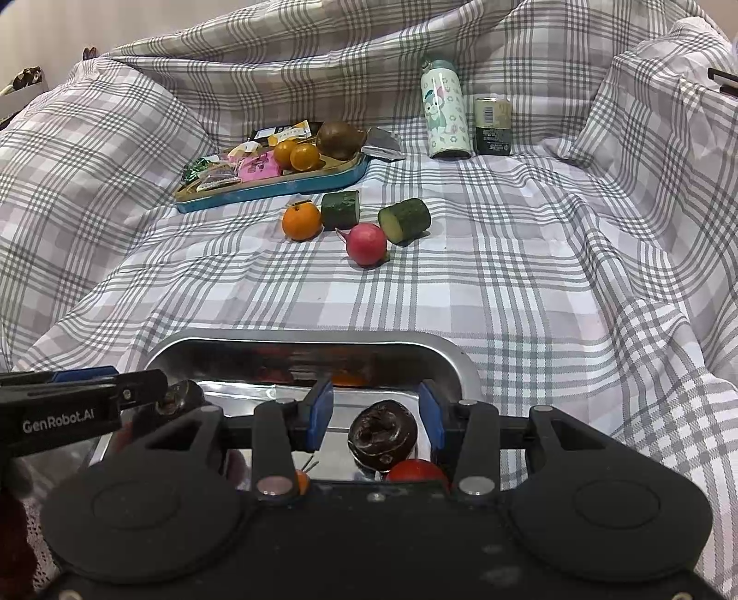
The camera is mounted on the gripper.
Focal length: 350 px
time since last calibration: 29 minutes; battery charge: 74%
- The red round fruit @ 366,244 from the steel tray @ 300,337, distance?
- distance from the red round fruit @ 366,244 to the steel tray @ 300,337 is roughly 9.9 centimetres
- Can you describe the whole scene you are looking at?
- A checked cloth covers the surface and rises up behind it, with a few pieces of produce lying in the middle. Further back are a blue-edged tray of assorted items, a patterned bottle and a can. Close to you, a metal tray holds a dark, glossy ring-shaped item and some red and orange things, with your gripper's fingers over it.
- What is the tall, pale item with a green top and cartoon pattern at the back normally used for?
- Holding drinks.
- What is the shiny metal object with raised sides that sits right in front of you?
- It is a metal tray.
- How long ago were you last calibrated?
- I was last calibrated 29 minutes ago.
- depth of the steel tray @ 300,337
- From the look of it, the steel tray @ 300,337 is 23.1 centimetres from the camera.
